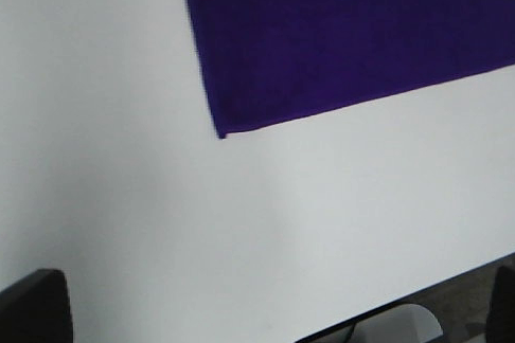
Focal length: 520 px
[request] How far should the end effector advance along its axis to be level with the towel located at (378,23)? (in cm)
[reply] 26.2
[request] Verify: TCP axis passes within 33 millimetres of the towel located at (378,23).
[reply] No.
